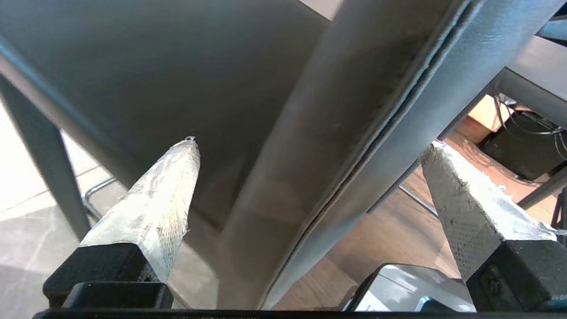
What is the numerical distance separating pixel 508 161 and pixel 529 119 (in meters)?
0.216

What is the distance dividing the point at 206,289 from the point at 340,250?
0.402 metres

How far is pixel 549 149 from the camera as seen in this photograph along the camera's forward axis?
1.208m

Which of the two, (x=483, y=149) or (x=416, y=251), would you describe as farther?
(x=483, y=149)

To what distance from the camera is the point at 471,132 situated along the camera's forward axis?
137.2cm

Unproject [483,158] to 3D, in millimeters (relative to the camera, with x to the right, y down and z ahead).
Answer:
(967, -25, 1391)

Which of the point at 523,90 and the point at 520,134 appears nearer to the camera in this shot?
the point at 523,90

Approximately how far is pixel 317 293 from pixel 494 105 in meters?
1.222

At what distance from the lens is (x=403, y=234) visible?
0.978 meters

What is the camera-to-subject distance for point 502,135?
51.05 inches

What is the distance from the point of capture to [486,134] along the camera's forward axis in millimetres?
1337

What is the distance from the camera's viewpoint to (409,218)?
1.034 metres

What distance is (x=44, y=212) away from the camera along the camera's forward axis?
28.07 inches

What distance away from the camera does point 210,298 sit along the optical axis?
0.687m

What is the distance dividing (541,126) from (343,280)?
3.580 ft

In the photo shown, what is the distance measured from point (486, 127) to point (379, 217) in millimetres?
741

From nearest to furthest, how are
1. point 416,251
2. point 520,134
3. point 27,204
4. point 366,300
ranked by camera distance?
1. point 366,300
2. point 27,204
3. point 416,251
4. point 520,134

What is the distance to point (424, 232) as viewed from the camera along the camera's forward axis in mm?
1011

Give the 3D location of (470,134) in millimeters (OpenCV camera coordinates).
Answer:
(900, -145, 1385)

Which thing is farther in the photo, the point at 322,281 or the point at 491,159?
the point at 491,159

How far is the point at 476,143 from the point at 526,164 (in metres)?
0.212

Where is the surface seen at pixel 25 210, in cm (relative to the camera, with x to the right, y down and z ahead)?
(-63.5, 11.4, 70.5)

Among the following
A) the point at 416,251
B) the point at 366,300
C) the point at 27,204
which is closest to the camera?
the point at 366,300
